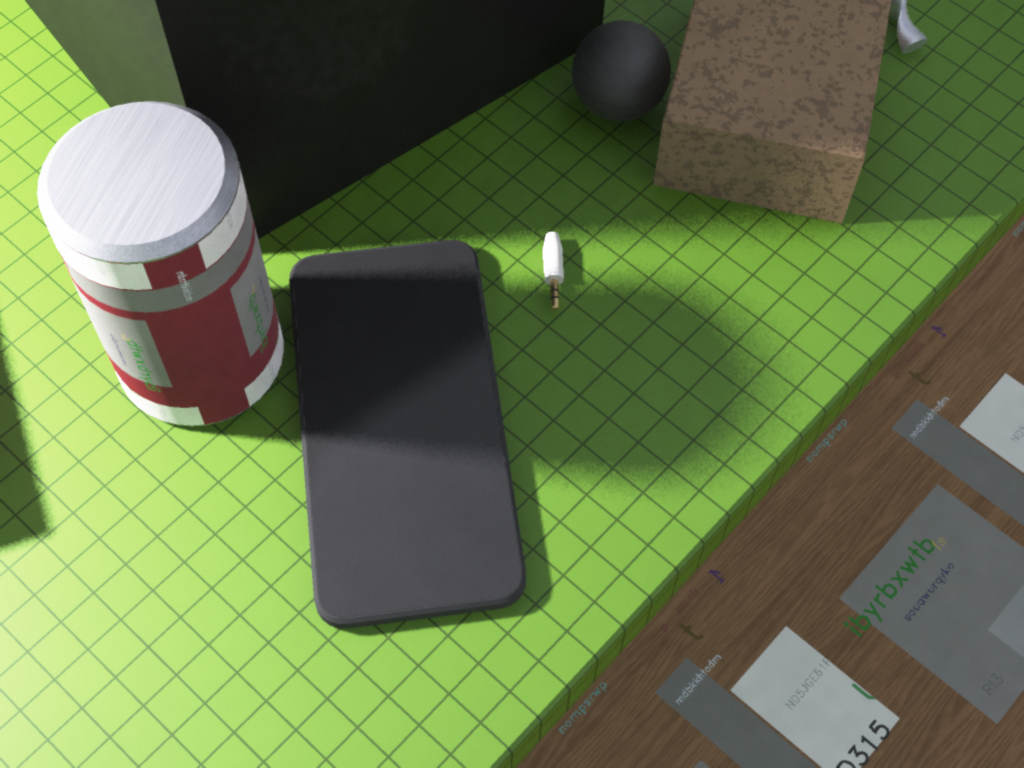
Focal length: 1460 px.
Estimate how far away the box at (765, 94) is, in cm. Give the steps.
Physical span: about 8.1 cm
Edges: (673, 79), (871, 112)
Apparent span = sqrt((871 - 673)^2 + (112 - 79)^2) = 201 px
Depth = focal length * physical span / apparent span = 1460 * 8.1 / 201 = 58.8 cm
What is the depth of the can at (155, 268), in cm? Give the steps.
Physical span: about 6.5 cm
Edges: (83, 303), (253, 223)
Apparent span = sqrt((253 - 83)^2 + (303 - 223)^2) = 188 px
Depth = focal length * physical span / apparent span = 1460 * 6.5 / 188 = 50.5 cm
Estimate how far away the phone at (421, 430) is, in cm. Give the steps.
Physical span: about 7.7 cm
Edges: (302, 445), (502, 420)
Apparent span = sqrt((502 - 302)^2 + (445 - 420)^2) = 202 px
Depth = focal length * physical span / apparent span = 1460 * 7.7 / 202 = 55.7 cm
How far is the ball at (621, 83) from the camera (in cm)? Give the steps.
Physical span: about 4.2 cm
Edges: (621, 20), (621, 120)
Apparent span = 120 - 20 = 100 px
Depth = focal length * physical span / apparent span = 1460 * 4.2 / 100 = 61.3 cm
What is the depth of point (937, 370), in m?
1.402
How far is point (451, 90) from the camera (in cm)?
62.4
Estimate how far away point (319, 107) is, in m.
0.575
